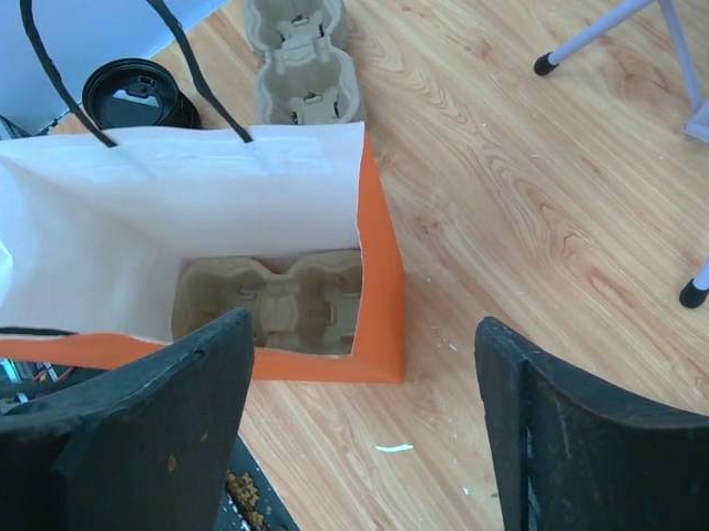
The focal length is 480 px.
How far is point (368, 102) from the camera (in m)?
0.543
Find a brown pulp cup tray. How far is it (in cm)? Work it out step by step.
Position in the image: (287, 22)
Opposite edges: (246, 30), (348, 30)
Apparent size = 348 - 246 = 102 px
Real size ≈ 10.9 cm
Distance from the camera = focal length · real size / apparent size = 480 · 10.9 / 102 = 51.3 cm
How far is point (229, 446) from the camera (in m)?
0.125
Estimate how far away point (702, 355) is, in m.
0.424
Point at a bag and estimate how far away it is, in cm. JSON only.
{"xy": [91, 220], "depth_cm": 32.0}
